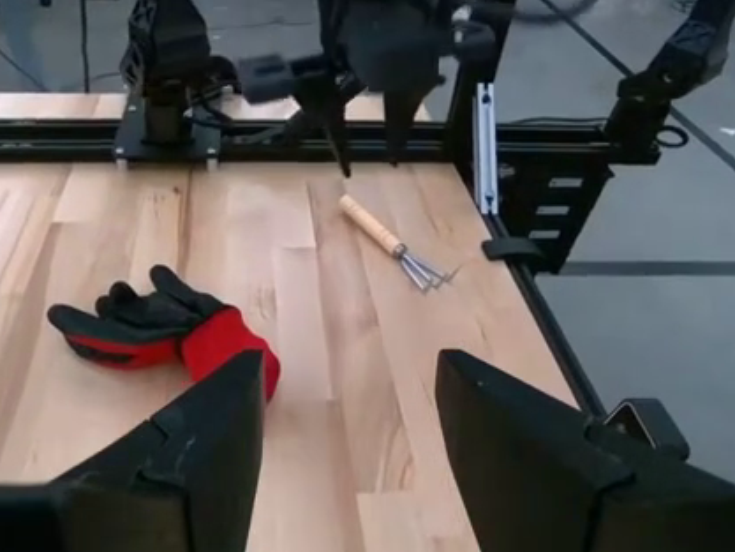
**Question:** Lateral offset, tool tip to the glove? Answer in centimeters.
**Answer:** left 12 cm

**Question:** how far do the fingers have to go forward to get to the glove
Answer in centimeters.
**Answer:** ~31 cm

